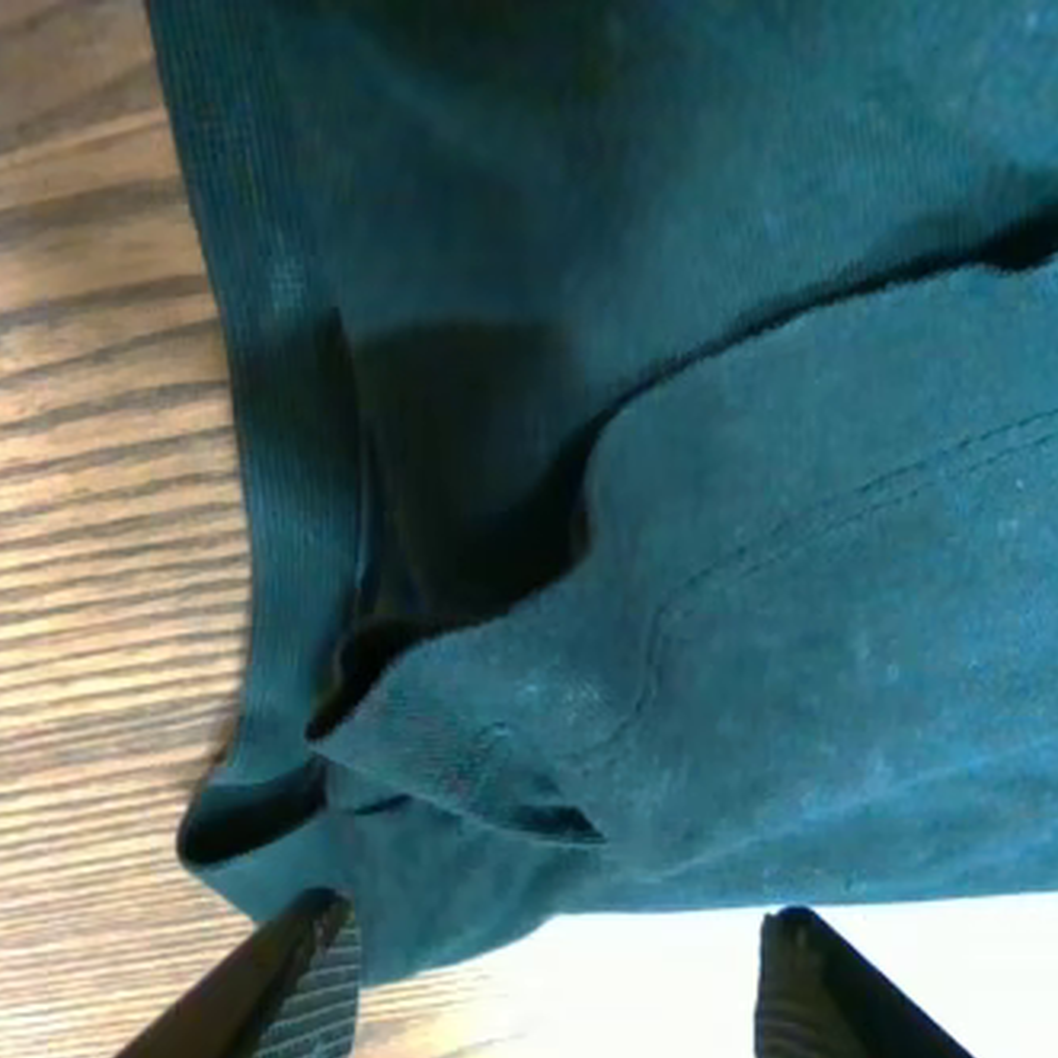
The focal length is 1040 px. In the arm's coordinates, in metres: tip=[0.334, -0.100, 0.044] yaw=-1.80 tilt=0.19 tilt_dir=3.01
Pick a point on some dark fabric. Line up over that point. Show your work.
Dark fabric: pixel (912, 397)
Spot straight below the gripper: (551, 626)
Gap right in the picture ≈ 0.041 m
Gap up in the picture ≈ 0.031 m
Picture right, in the arm's axes = (cos(yaw), sin(yaw)) = (cos(-1.80), sin(-1.80)) = (-0.227, -0.974)
Picture up, in the arm's axes = (-sin(yaw), cos(yaw)) = (0.974, -0.227)
Move = gap right · picture right + gap up · picture up = 0.041 · (-0.227, -0.974) + 0.031 · (0.974, -0.227) = (0.021, -0.047) m
Target = tip + move = (0.334, -0.100) + (0.021, -0.047) = (0.355, -0.147) m
Length of the move = √(0.021² + (-0.047)²) = 0.051 m
Lined up before moving (within 0.02 m)? 0.051 ≥ 0.02, so no
